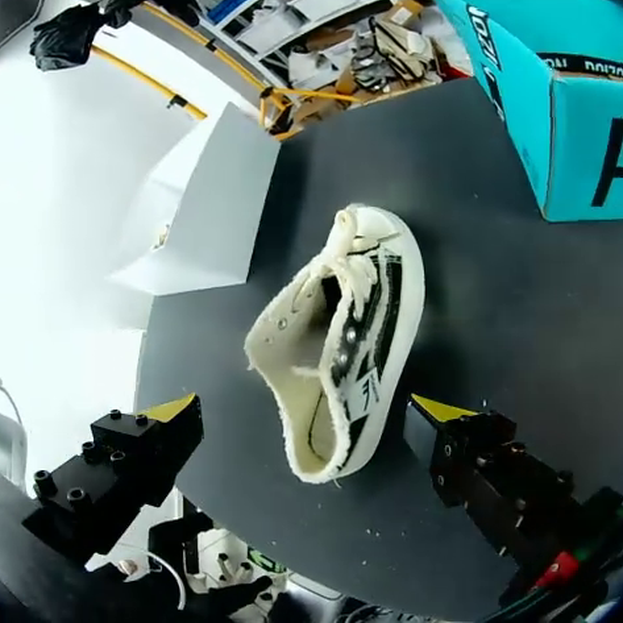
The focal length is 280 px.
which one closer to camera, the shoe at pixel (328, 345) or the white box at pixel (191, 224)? The shoe
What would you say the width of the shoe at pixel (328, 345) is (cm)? 12.7 cm
